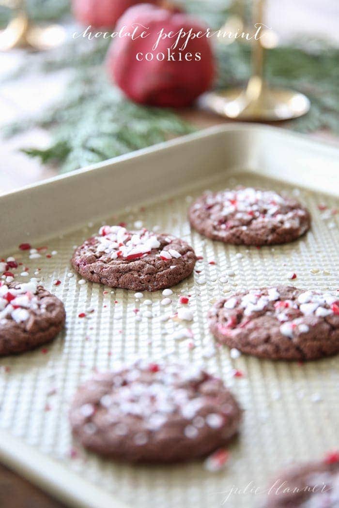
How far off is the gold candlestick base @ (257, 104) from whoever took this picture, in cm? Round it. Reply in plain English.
In this image, the depth of the gold candlestick base @ (257, 104) is roughly 71 centimetres.
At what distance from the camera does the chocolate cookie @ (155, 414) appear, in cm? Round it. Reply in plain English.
The distance between the lens and the chocolate cookie @ (155, 414) is 44 centimetres.
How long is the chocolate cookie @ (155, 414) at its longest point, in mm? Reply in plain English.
The real-world length of the chocolate cookie @ (155, 414) comes to approximately 80 millimetres.
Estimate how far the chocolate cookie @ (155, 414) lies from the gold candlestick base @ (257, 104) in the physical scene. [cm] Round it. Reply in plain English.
The Euclidean distance from the gold candlestick base @ (257, 104) to the chocolate cookie @ (155, 414) measures 33 centimetres.
